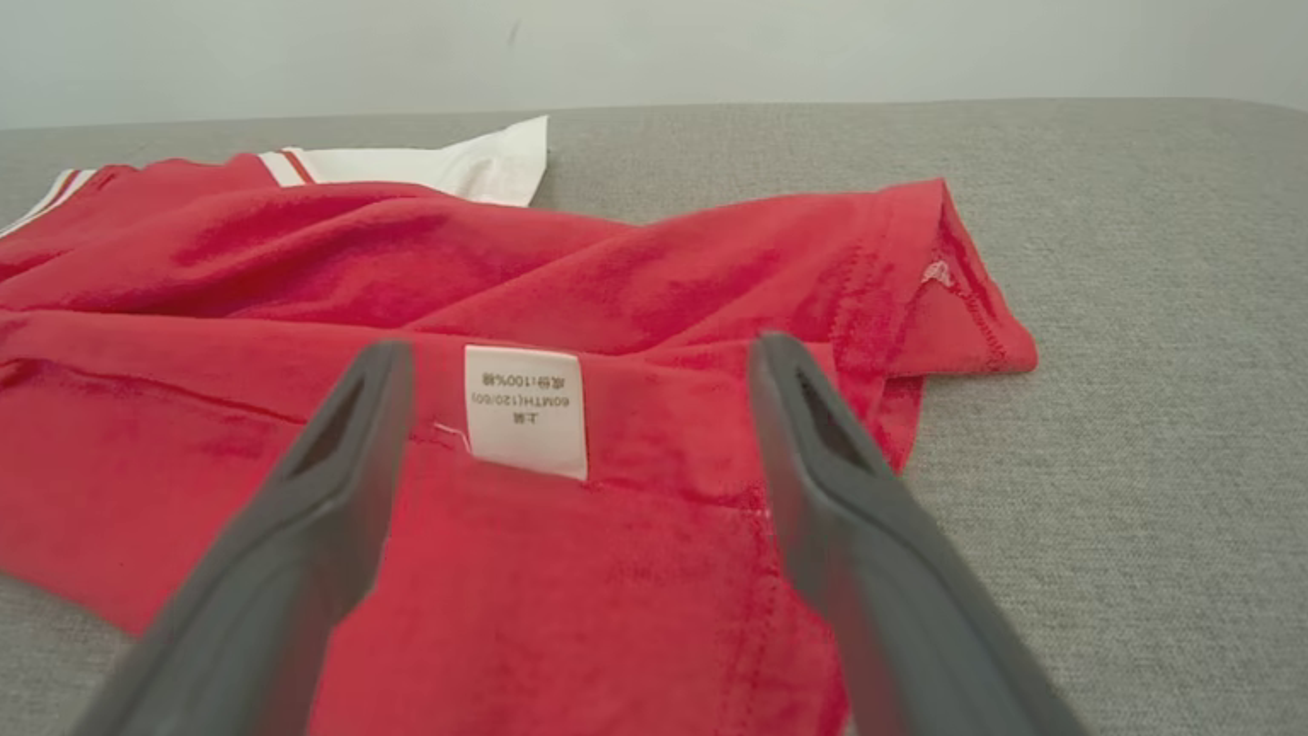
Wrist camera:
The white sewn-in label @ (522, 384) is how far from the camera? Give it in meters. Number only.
0.181
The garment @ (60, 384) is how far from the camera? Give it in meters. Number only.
0.221
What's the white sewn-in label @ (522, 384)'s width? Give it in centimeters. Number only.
2.6
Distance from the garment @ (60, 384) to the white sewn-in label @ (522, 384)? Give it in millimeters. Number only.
135
